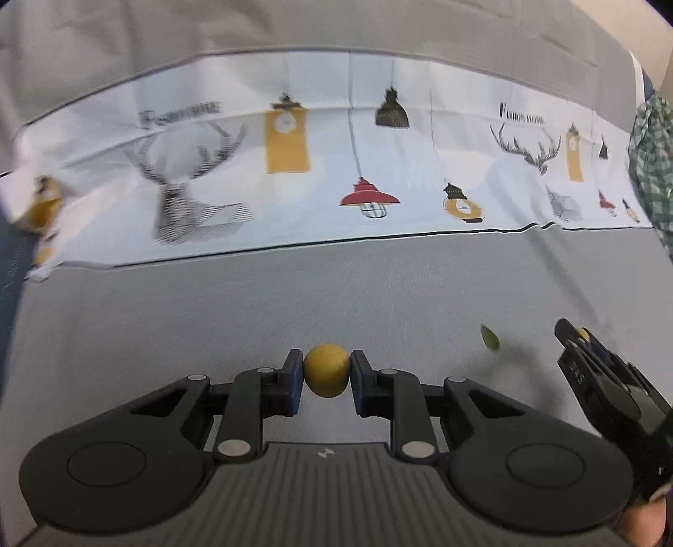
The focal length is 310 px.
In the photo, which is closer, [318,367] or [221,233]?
[318,367]

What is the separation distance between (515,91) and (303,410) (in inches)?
25.37

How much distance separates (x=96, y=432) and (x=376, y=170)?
44.3 centimetres

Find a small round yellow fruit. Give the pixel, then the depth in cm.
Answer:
(326, 375), 12.3 cm

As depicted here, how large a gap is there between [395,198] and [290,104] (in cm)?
19.9

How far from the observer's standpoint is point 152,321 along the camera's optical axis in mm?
275

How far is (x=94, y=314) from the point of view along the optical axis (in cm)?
26.4

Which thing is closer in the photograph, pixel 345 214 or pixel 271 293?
pixel 271 293

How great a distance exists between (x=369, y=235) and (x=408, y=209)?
0.079 meters

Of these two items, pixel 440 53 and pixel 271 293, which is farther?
pixel 440 53

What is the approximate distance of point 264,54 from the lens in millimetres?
327

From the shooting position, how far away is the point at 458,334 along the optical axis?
0.968 ft

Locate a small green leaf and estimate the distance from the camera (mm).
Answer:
[490, 338], 293 mm

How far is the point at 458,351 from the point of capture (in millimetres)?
283

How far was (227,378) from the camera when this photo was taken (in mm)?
254

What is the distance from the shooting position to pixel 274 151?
413 mm

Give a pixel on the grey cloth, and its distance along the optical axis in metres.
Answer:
(253, 312), 0.295 metres

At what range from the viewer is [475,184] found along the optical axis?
445 millimetres

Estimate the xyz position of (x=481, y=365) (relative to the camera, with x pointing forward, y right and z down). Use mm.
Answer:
(275, 150, 83)

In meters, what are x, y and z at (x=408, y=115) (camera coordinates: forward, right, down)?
(0.439, 0.127, -0.266)
